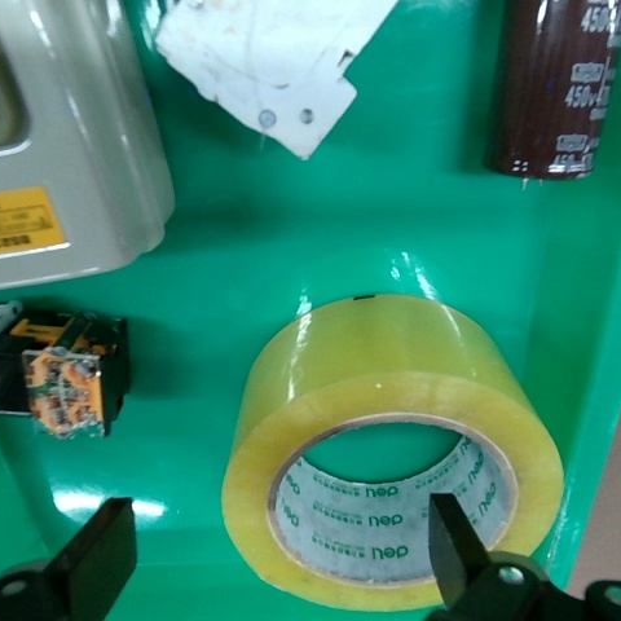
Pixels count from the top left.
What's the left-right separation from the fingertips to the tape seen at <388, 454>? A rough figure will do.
Right 4 cm
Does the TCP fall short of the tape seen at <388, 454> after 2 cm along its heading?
Yes
